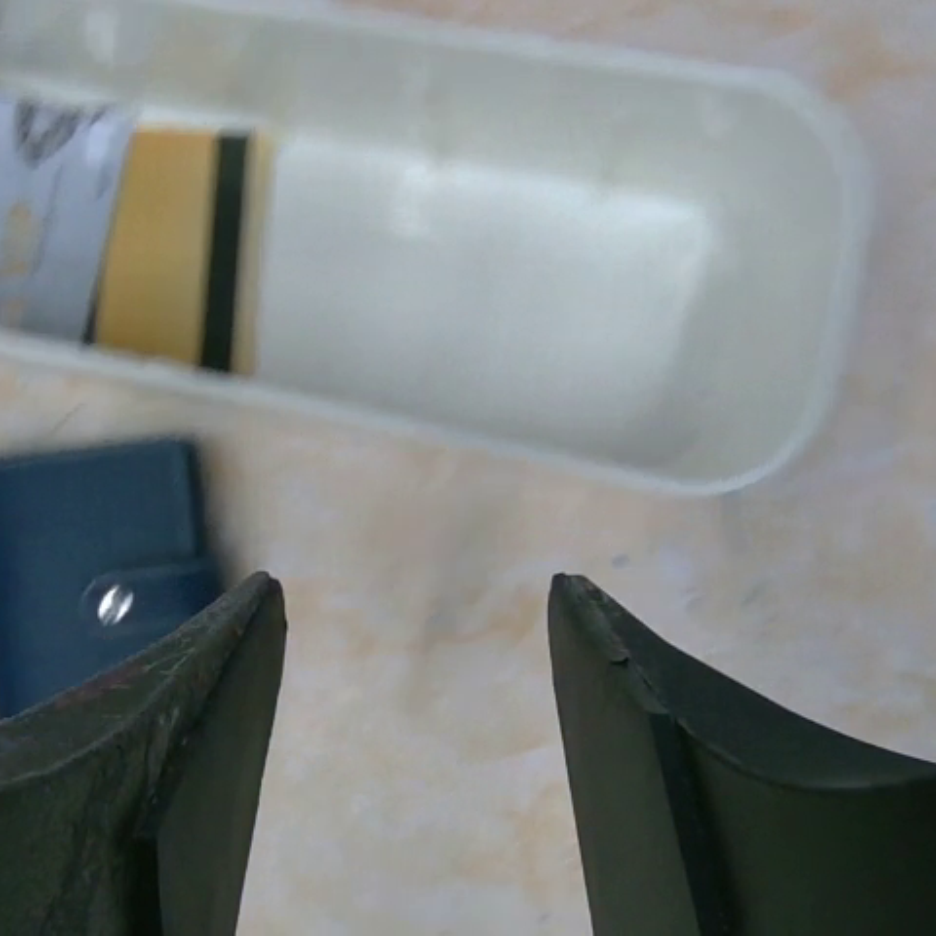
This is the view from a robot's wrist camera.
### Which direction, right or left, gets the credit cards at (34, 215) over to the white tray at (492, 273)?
Right

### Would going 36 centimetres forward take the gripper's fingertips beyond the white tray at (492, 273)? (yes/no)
Yes

